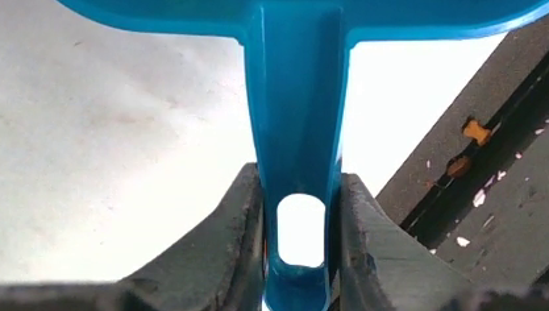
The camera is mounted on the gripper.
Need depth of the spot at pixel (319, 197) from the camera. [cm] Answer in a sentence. The camera is separated from the spot at pixel (319, 197) by 12.5 cm.
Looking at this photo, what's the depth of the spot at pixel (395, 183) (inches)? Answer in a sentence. Seen from the camera, the spot at pixel (395, 183) lies at a depth of 7.9 in.
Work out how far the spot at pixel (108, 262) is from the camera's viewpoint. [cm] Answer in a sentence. The range from the camera to the spot at pixel (108, 262) is 21.9 cm.
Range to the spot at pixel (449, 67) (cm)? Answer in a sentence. Along the camera's viewing axis, the spot at pixel (449, 67) is 18.0 cm out.
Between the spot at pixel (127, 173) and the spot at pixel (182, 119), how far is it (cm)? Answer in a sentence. The actual distance between the spot at pixel (182, 119) and the spot at pixel (127, 173) is close to 2.9 cm.
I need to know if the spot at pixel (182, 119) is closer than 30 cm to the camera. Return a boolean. true
